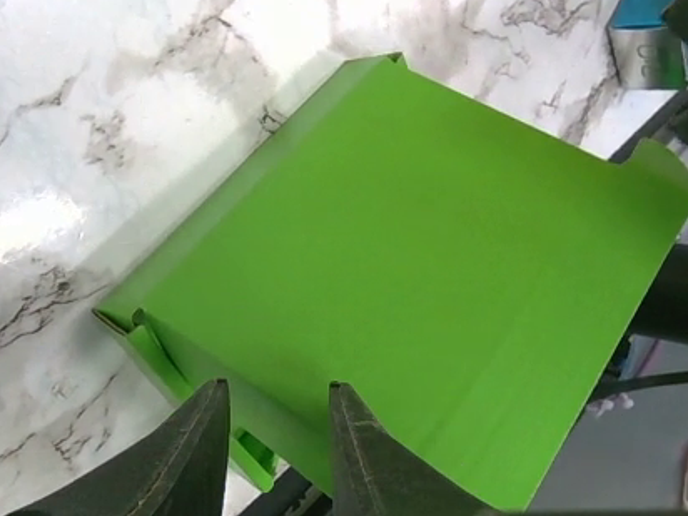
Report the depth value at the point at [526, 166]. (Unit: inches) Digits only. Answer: 7.9
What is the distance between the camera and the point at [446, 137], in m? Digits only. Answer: 0.205
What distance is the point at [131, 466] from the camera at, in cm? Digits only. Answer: 9.0
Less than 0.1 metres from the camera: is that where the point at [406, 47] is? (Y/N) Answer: N.
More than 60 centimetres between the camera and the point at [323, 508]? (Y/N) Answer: N.
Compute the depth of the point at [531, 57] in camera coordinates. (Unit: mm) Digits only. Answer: 339
